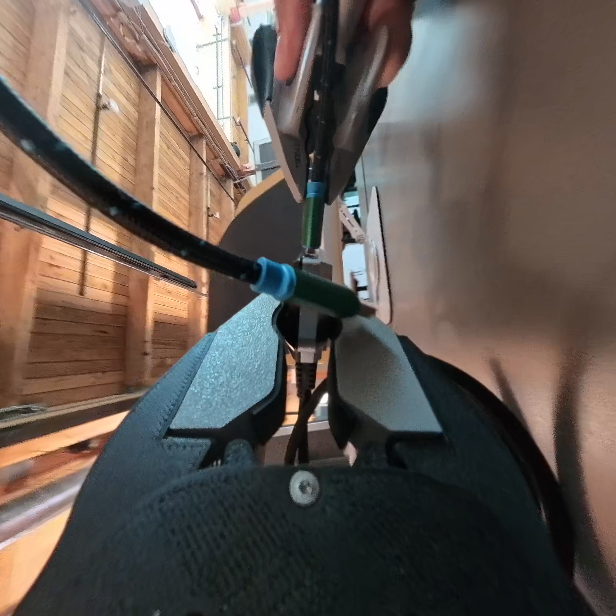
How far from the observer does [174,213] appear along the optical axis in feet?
14.14

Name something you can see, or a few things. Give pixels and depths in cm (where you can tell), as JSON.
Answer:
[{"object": "black cable", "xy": [133, 213]}, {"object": "small grey switch", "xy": [312, 268]}, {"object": "green HDMI plug", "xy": [310, 221], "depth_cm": 12.3}]

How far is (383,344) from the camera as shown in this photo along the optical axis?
90 mm

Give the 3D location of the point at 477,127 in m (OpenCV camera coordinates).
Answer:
(0.081, -0.086, 0.123)

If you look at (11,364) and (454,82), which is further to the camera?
(11,364)

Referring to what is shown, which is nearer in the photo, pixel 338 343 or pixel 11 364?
pixel 338 343

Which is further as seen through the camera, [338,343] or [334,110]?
[334,110]

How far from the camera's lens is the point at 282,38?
12.9 cm

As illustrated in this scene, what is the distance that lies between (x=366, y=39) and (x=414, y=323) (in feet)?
0.70

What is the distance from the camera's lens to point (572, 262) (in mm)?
80

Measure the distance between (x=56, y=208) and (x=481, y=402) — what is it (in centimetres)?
359.4

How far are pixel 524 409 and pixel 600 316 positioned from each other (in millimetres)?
53

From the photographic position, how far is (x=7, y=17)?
7.316 feet

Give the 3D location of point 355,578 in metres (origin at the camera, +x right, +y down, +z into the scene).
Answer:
(0.007, 0.041, 0.040)

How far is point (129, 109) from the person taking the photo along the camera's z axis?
138.29 inches

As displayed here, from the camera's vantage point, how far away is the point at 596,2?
0.216ft

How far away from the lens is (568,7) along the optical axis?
0.240ft

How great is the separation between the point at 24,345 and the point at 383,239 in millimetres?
2720
